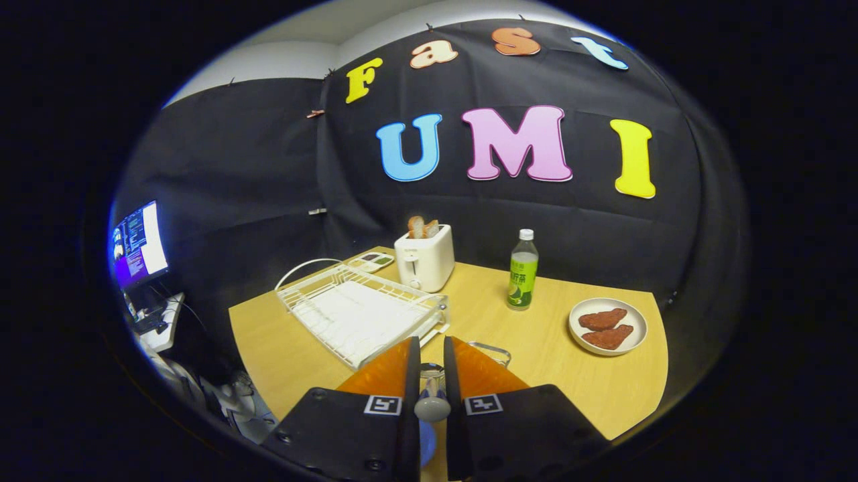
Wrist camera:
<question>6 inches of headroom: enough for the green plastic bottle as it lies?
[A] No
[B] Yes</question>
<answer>[A]</answer>
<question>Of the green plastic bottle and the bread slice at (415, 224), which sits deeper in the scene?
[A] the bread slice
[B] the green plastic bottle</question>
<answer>[A]</answer>
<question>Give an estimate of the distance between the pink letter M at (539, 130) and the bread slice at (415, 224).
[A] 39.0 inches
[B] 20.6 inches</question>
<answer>[B]</answer>
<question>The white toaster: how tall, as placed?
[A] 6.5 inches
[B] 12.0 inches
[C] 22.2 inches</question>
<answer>[A]</answer>
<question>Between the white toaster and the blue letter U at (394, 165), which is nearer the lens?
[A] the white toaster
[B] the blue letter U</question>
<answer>[A]</answer>
